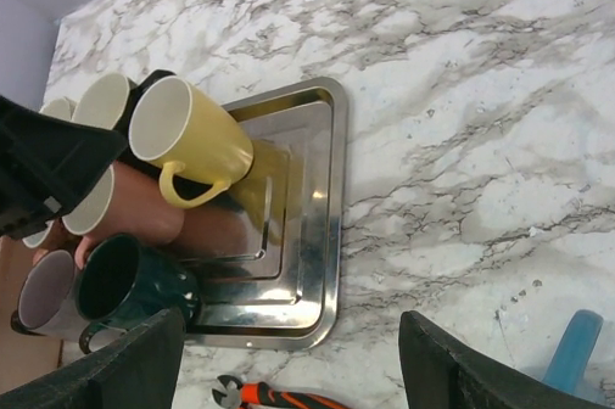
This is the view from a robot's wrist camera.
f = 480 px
What is the lateral distance, with direction, from the gripper tips to the dark green mug? Give it in cm.
left by 14.8 centimetres

How far is it, along the gripper's heading, from the fingertips to the dark green mug? Give it in cm.
approximately 16.7 centimetres

Left or right: which way must the jaws travel to line up with the metal tray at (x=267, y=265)?
left

Guess how far the metal tray is from the lens. Give it in cm.
approximately 45.9 centimetres

